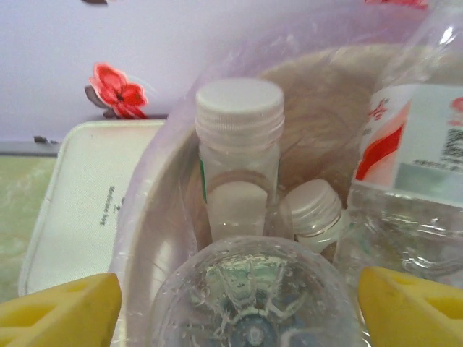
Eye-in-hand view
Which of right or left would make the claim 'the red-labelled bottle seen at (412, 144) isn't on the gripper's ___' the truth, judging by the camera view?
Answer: Left.
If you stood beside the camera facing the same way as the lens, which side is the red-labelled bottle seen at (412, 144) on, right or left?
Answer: Right.
